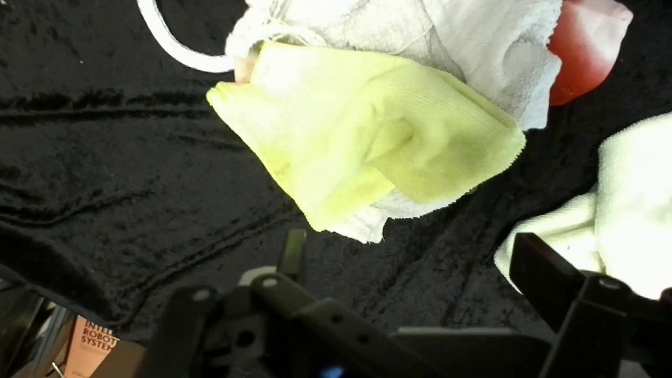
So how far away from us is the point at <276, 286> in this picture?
0.113m
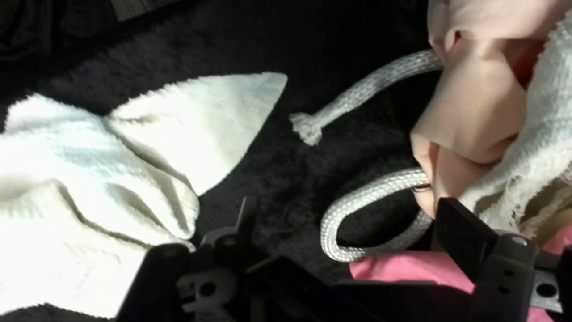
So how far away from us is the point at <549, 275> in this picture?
0.111m
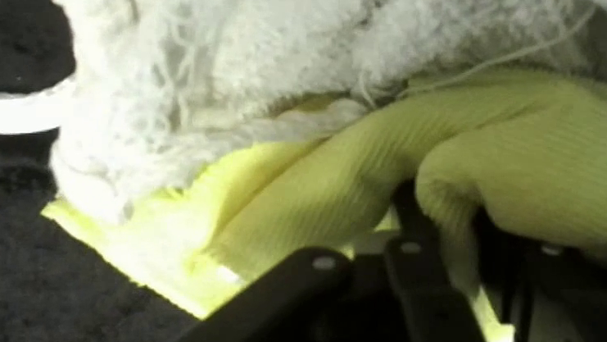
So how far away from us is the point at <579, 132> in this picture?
0.122m
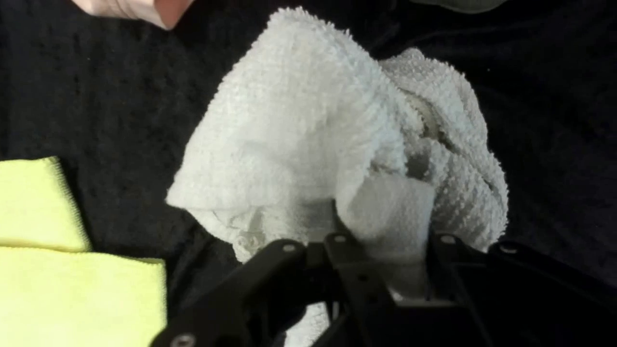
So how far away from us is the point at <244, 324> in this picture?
0.089m
